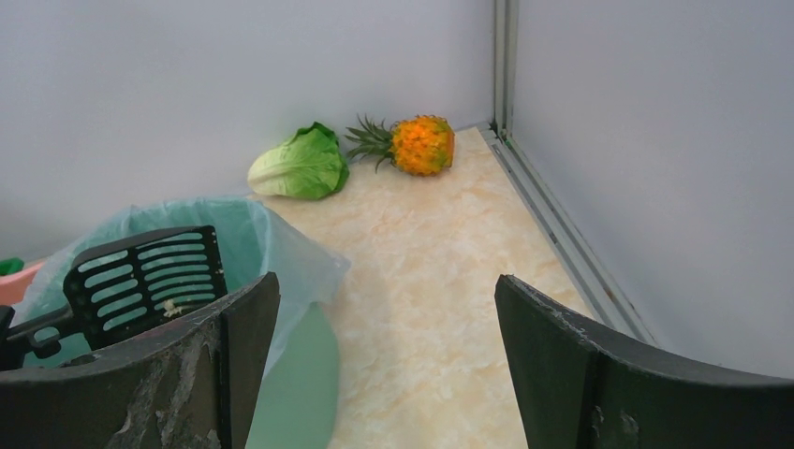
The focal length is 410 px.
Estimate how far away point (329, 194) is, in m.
0.741
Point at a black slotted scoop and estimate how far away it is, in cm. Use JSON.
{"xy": [144, 278], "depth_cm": 33.5}
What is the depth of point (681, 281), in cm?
46.4
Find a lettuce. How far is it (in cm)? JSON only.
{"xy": [301, 170], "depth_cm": 69.9}
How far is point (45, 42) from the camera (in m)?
0.545
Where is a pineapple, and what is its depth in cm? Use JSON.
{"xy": [415, 144], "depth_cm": 66.1}
